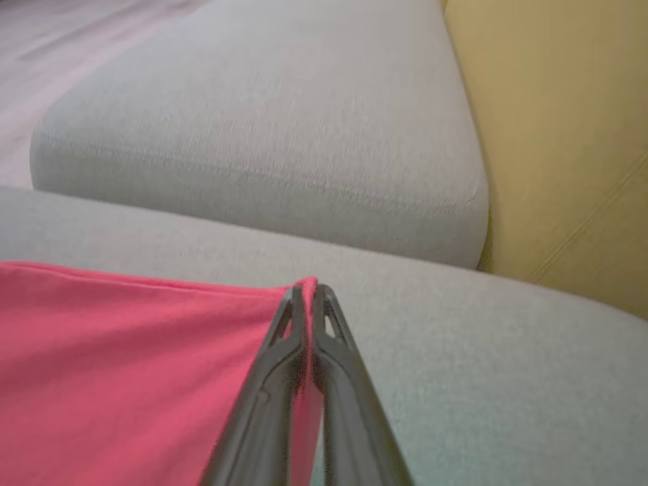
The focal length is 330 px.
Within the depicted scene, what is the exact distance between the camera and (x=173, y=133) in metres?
0.35

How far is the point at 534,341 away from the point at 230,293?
181mm

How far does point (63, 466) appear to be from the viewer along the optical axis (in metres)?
0.11

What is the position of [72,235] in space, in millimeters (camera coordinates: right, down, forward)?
(-166, -6, 209)

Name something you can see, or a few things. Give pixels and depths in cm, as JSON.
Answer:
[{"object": "garment", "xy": [42, 351], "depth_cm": 13.8}, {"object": "sofa", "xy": [547, 405], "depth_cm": 16.7}]

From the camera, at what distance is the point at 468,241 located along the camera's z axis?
36.2 centimetres

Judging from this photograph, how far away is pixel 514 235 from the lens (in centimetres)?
36.2

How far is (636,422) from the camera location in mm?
170

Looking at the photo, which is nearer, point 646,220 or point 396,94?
point 646,220

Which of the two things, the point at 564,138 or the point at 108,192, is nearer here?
the point at 564,138

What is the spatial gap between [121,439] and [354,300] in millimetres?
135

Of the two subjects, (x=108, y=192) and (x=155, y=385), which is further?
(x=108, y=192)

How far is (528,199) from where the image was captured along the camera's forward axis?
13.78 inches

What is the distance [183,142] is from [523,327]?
0.34 meters

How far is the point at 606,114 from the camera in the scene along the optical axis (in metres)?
0.27

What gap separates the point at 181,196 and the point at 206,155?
0.05 m

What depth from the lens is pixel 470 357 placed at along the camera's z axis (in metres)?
0.18

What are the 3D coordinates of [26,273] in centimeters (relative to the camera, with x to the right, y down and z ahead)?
(-15.5, 1.6, 16.1)
